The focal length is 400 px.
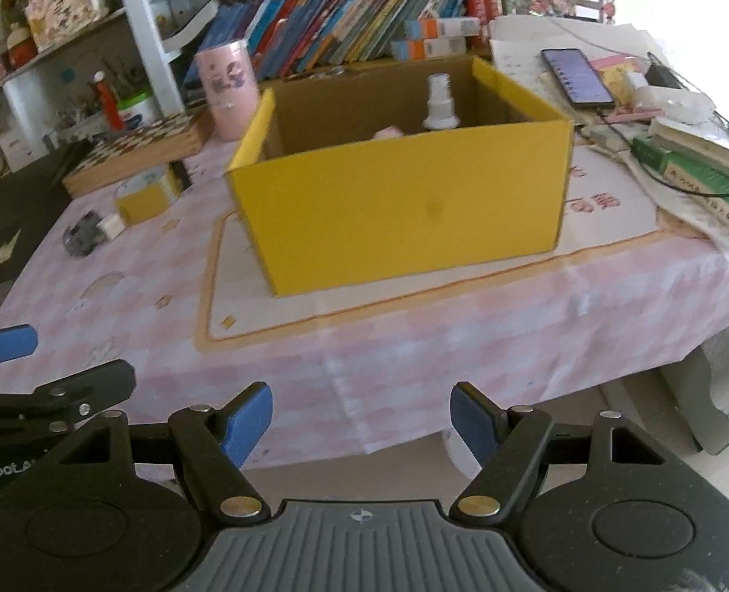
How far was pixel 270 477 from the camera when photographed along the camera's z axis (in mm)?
971

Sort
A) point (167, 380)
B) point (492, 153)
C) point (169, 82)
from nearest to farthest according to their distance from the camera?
point (492, 153) → point (167, 380) → point (169, 82)

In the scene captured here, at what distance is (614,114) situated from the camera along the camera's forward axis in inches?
18.06

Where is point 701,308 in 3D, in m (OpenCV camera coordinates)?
(0.372, 0.014, 0.332)

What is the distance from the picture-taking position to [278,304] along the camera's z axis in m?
0.321

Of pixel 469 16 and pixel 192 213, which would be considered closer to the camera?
pixel 192 213

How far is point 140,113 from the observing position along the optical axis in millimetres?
716

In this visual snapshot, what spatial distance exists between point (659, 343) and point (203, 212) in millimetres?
551

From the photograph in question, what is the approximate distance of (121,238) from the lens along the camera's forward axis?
0.450 m

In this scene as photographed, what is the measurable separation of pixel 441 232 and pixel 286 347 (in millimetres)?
141

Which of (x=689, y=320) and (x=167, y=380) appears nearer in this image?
(x=167, y=380)

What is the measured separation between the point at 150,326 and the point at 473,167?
0.296m

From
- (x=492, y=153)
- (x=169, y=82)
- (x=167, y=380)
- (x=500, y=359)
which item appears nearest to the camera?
(x=492, y=153)

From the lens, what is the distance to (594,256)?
1.008ft

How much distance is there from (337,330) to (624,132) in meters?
0.458

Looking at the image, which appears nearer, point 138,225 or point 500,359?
point 500,359

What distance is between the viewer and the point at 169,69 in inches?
24.58

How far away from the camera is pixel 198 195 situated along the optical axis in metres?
0.489

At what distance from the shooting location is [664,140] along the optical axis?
1.191 ft

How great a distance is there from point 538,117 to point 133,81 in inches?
36.84

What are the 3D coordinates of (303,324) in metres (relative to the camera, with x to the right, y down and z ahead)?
(-0.046, 0.022, 0.303)

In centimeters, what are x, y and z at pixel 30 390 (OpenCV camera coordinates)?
(-32.7, 9.4, 28.9)

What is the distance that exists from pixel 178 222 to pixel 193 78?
46.6 cm
